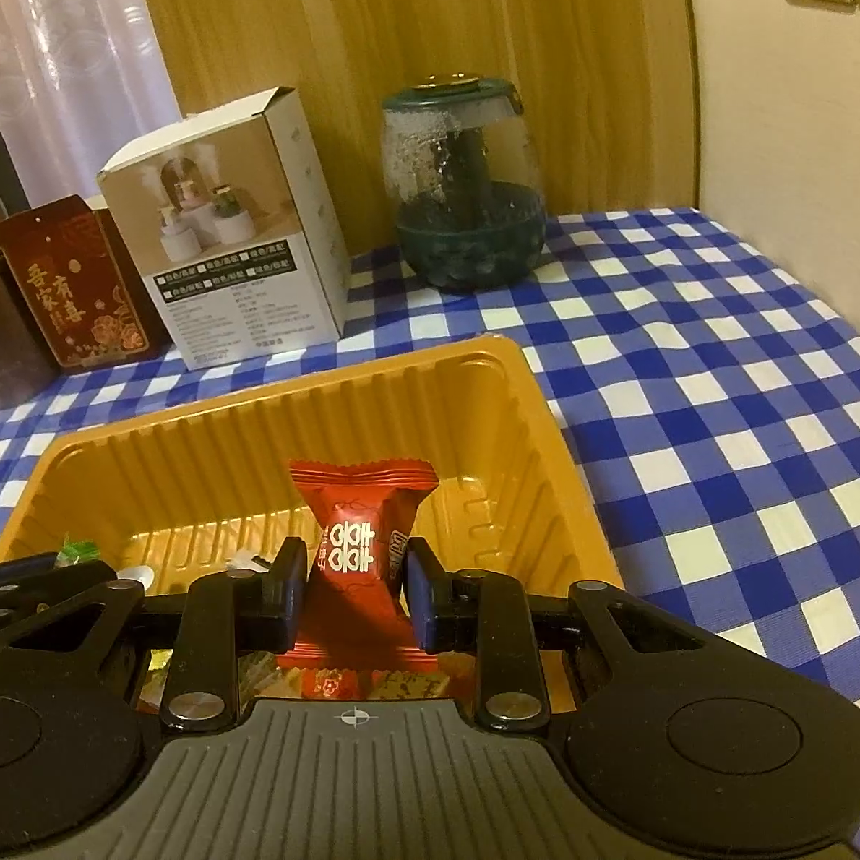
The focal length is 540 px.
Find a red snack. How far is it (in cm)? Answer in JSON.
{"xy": [353, 623], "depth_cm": 12.6}
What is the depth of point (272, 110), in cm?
31.9
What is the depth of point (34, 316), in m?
0.44
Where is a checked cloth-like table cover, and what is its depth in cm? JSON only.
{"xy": [754, 457], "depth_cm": 23.9}
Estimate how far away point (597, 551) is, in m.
0.16
